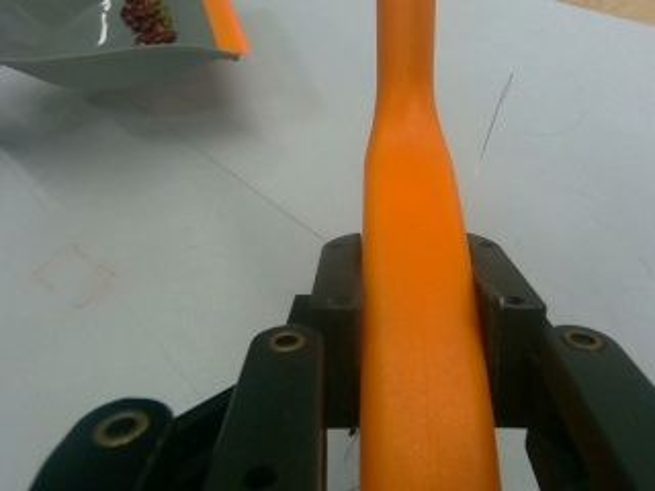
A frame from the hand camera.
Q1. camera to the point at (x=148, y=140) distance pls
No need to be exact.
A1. 12 inches

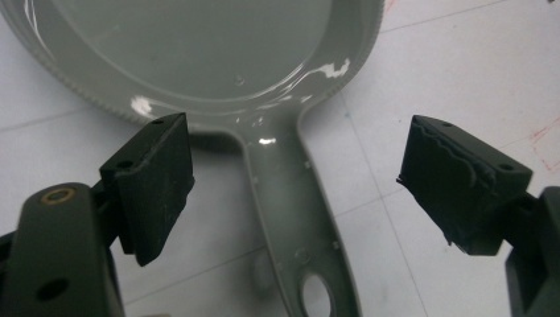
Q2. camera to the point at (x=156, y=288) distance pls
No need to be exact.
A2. 5 inches

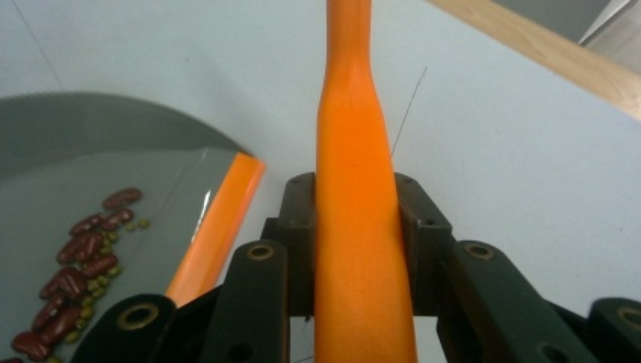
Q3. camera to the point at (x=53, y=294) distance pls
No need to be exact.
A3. 5 inches

